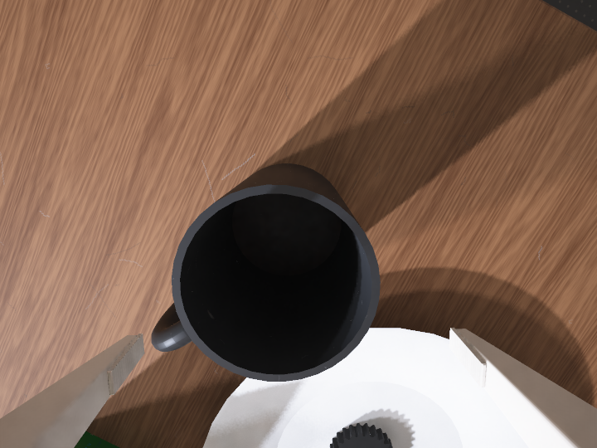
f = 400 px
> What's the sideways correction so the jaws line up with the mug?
1.4 centimetres to the left
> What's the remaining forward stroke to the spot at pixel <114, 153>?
12.2 centimetres
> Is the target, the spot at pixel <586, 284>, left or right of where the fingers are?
right
